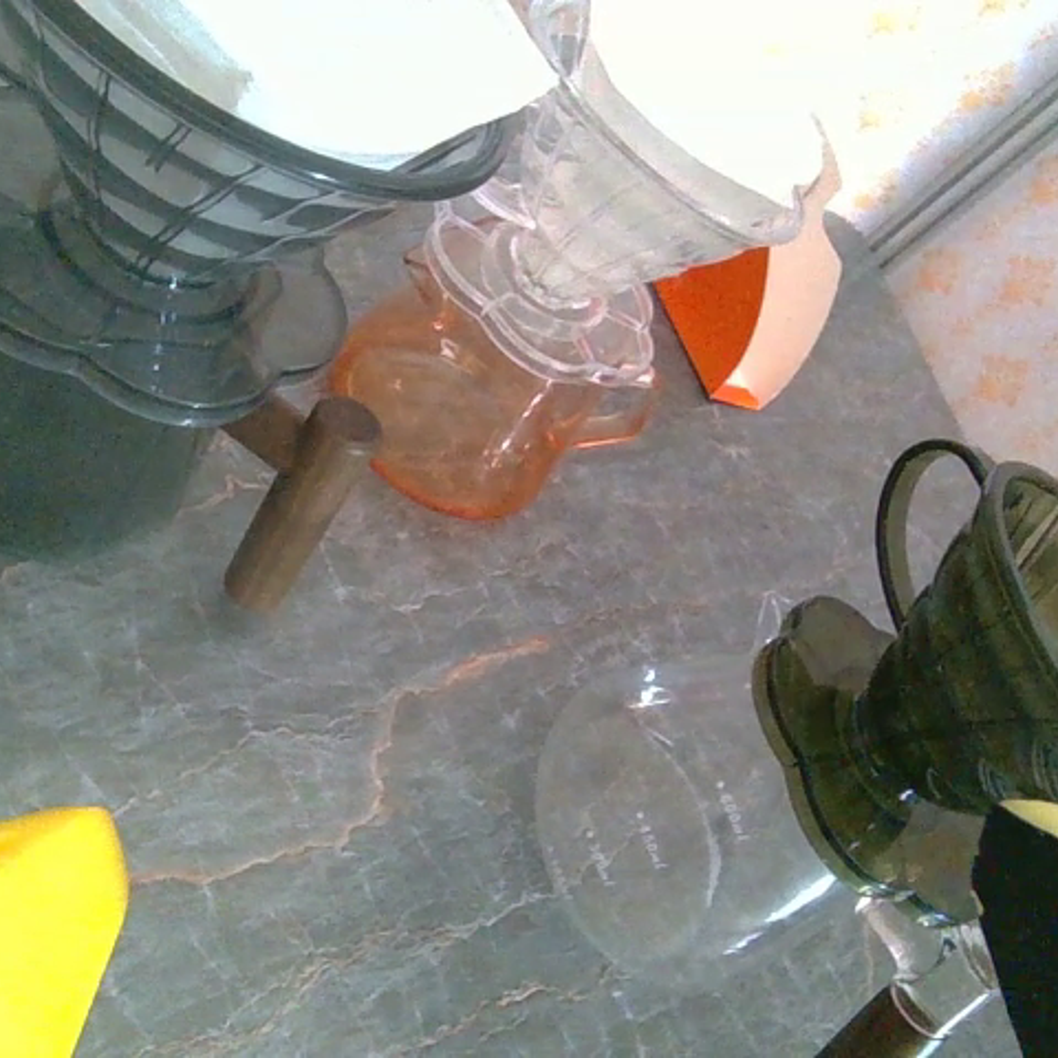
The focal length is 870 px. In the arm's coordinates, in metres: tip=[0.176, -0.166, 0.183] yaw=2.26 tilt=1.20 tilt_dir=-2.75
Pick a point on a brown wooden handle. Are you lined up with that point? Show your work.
Brown wooden handle: pixel (329, 452)
Where the gripper would land, going straight down: (117, 1032)
Error right in the image ≈ -0.005 m (measured in the arm's xy plane; from this camera angle, the point appears right of the landing spot)
Error up in the image ≈ 0.120 m
Image right, in the arm's axes = (cos(yaw), sin(yaw)) = (cos(2.26), sin(2.26)) = (-0.636, 0.772)
Image up, in the arm's axes = (-sin(yaw), cos(yaw)) = (-0.772, -0.636)
Move = error right × image right + error up × image up = -0.005 × (-0.636, 0.772) + 0.120 × (-0.772, -0.636) = (-0.089, -0.080) m
Goal = tip + move = (0.176, -0.166) + (-0.089, -0.080) = (0.087, -0.246) m
Length of the move = √((-0.089)² + (-0.080)²) = 0.120 m
Lined up (within 0.02 m)? 0.120 ≥ 0.02, so no
